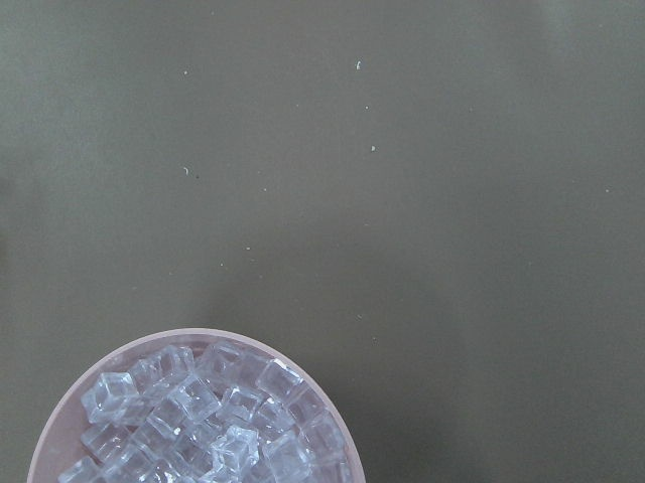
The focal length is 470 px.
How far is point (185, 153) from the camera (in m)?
0.39
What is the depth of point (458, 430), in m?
0.34
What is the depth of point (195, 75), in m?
0.40
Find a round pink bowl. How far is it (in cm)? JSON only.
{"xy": [58, 448], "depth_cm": 28.4}
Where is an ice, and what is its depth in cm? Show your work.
Position in the image: (104, 440)
Edge pixels: (90, 451), (118, 426)
Apparent span = √((118 − 90)² + (451 − 426)²) = 38 px
Physical span ≈ 2.3 cm
Depth = focal length × physical span / apparent span = 470 × 2.3 / 38 = 28.4 cm
